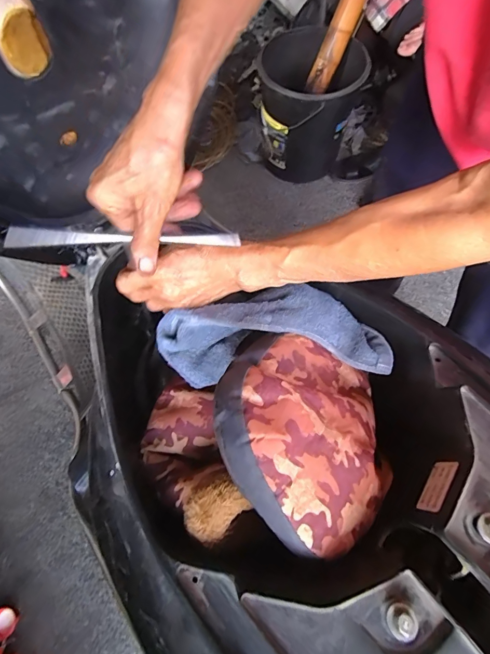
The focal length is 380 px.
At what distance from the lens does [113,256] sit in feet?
1.506

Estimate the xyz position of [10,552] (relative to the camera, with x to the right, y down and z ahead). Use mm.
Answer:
(-566, 541, 926)

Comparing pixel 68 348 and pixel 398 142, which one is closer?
pixel 398 142

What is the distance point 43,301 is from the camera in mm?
847

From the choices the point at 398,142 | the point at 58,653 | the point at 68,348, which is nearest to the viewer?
the point at 398,142

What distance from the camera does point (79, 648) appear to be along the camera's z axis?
0.850 metres

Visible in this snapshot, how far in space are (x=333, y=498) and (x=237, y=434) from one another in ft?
0.283

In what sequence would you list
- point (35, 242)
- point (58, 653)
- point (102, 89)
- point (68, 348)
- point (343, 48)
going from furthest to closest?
point (343, 48), point (58, 653), point (68, 348), point (102, 89), point (35, 242)

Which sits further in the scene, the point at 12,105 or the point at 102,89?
the point at 102,89

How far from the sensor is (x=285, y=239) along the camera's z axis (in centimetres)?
33.8

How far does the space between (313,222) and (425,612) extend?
1.202 m

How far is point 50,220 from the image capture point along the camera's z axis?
437mm

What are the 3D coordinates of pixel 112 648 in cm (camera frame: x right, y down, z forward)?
(-28.9, 69.8, 85.2)

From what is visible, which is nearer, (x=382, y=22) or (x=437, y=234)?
(x=437, y=234)

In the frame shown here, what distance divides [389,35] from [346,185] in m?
0.460

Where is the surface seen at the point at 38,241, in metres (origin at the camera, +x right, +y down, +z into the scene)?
(-0.175, -0.072, 0.317)

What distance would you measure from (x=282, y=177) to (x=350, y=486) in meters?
1.189

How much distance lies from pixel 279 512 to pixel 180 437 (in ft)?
0.534

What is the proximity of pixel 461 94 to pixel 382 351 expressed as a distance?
22.7cm

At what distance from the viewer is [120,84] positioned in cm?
39.2

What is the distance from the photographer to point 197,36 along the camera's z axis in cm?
26.7

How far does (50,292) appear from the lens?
85.4 cm

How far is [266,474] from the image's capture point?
0.860 feet
